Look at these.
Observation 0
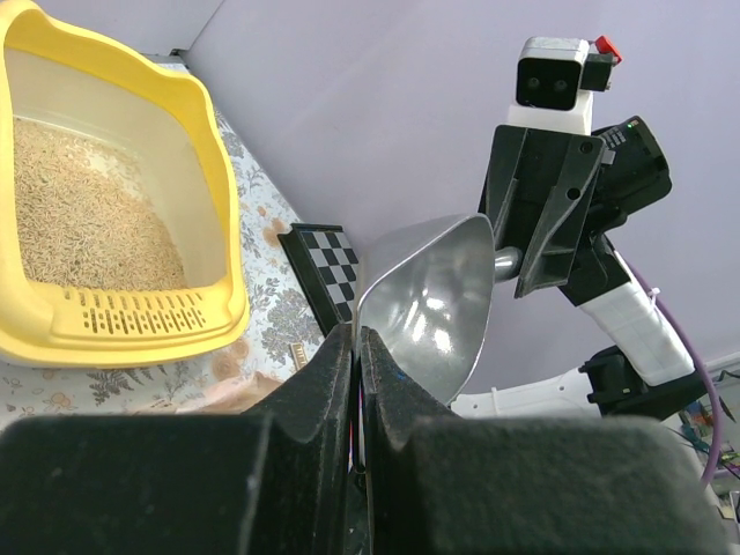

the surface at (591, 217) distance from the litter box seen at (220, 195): 0.412 m
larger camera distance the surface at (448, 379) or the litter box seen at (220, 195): The litter box seen at (220, 195)
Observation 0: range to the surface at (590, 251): 0.398 m
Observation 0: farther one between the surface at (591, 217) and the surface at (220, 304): The surface at (220, 304)
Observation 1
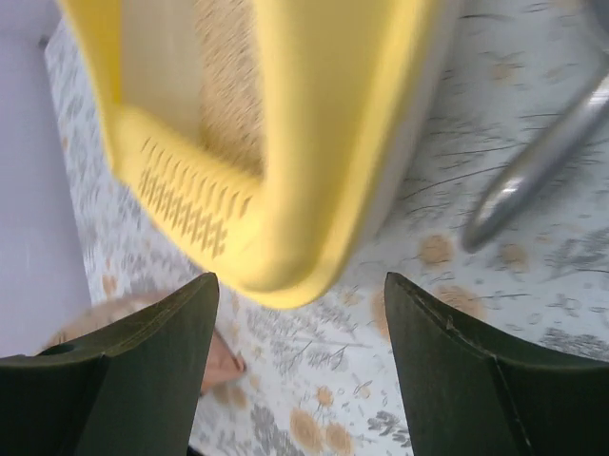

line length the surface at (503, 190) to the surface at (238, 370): 0.338 m
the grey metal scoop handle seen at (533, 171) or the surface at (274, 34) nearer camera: The surface at (274, 34)
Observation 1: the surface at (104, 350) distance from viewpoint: 0.072 m
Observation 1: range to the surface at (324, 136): 0.153 m
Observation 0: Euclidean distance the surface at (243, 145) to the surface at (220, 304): 0.465 m
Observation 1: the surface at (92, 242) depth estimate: 0.710 m
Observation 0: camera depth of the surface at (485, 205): 0.331 m
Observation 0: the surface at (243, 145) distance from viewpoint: 0.861 m
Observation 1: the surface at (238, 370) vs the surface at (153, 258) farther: The surface at (153, 258)
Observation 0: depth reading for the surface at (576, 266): 0.409 m
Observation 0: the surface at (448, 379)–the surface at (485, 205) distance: 0.169 m
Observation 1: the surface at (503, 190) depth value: 0.177 m
